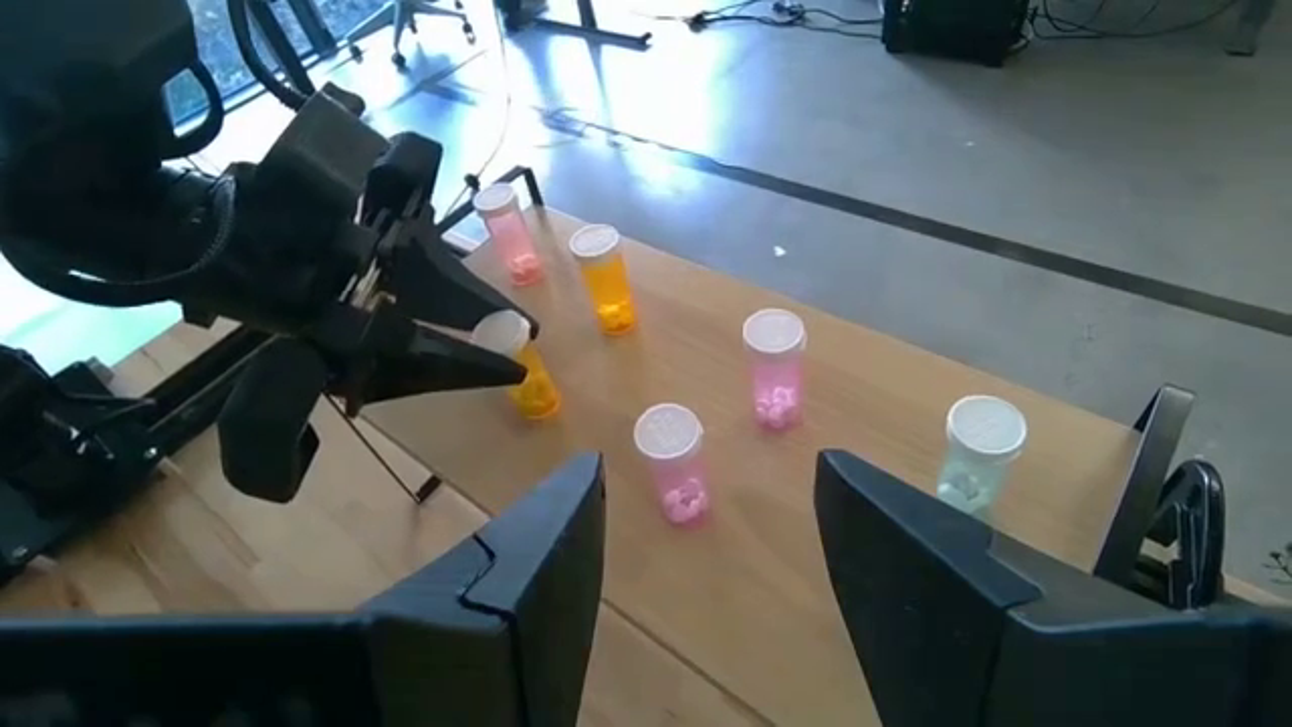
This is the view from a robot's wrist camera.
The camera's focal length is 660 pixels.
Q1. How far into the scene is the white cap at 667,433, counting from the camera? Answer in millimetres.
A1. 258 mm

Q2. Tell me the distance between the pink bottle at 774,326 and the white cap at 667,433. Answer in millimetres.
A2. 70 mm

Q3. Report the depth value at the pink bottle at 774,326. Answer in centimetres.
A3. 28.6 cm

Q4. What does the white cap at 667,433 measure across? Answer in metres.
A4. 0.026 m

